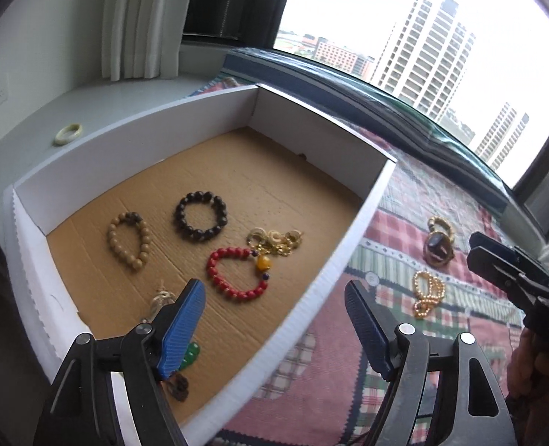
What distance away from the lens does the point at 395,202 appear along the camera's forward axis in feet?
1.415

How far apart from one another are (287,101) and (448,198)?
539mm

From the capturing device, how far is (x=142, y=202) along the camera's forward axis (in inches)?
10.78

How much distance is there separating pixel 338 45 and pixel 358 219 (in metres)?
0.745

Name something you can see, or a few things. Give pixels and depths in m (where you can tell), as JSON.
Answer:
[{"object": "red bead bracelet", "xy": [235, 273]}, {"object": "dark bead bracelet", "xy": [200, 216]}, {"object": "gold bead strand", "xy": [427, 292]}, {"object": "white box", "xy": [353, 233], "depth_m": 0.200}, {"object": "pale green bangle", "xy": [67, 133]}, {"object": "tan bead bracelet", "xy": [129, 239]}]

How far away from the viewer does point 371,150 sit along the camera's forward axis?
0.346m

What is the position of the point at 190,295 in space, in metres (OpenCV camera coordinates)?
(-0.040, 0.034, 0.099)

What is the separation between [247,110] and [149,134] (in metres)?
0.219

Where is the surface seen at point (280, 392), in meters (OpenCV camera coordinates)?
(0.006, 0.167, 0.179)

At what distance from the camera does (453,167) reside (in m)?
0.589

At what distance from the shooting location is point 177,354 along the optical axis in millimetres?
75

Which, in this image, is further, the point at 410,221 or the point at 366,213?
the point at 410,221

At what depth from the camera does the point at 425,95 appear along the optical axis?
613 millimetres

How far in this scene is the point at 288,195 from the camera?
0.355 metres

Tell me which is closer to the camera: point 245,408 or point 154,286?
point 245,408

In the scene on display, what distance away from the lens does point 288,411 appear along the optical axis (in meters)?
0.167

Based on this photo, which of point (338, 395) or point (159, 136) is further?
point (159, 136)

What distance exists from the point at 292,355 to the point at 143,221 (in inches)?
9.09
